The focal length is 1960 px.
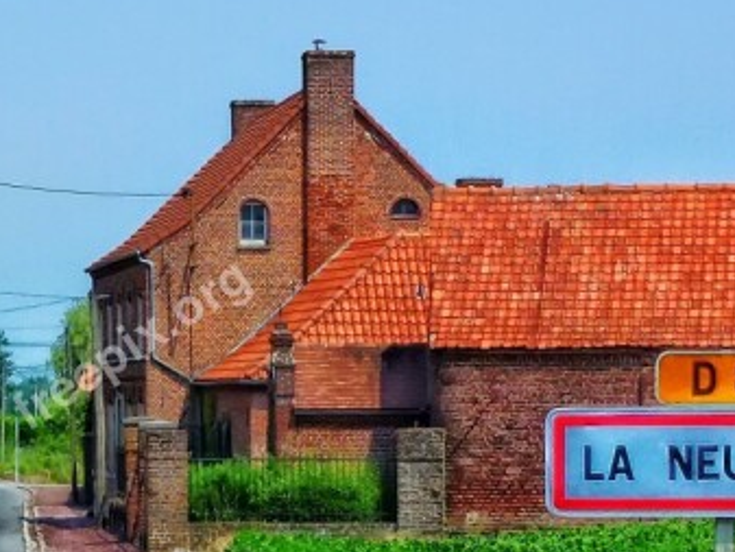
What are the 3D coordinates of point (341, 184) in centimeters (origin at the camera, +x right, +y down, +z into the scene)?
(-74, -255, 5520)

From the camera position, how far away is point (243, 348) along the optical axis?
51.0 metres

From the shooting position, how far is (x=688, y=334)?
3963cm

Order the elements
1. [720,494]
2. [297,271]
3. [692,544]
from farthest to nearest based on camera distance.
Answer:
[297,271] > [692,544] > [720,494]

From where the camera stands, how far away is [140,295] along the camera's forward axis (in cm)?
5695

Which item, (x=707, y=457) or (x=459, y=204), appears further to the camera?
(x=459, y=204)

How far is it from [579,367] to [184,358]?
1852 centimetres

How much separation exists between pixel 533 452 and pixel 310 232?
18.2m

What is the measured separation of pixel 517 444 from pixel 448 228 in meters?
5.57

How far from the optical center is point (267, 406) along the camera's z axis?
46.6 metres

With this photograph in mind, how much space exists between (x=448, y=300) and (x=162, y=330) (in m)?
17.2

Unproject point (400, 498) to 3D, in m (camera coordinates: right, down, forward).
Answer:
(0.62, 4.19, 36.93)

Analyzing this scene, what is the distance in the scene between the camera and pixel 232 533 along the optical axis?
1452 inches

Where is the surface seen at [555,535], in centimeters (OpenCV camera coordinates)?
(301, 418, 3166)

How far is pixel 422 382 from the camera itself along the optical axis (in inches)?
1730

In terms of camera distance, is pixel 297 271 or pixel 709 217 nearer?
pixel 709 217

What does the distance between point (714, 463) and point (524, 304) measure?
3158 centimetres

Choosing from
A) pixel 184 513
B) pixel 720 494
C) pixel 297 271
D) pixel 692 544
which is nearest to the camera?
pixel 720 494

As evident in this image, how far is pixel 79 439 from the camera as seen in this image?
230ft

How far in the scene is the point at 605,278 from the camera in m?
40.6

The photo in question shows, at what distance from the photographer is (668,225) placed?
4200 centimetres

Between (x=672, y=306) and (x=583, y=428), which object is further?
(x=672, y=306)

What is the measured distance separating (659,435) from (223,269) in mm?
47234
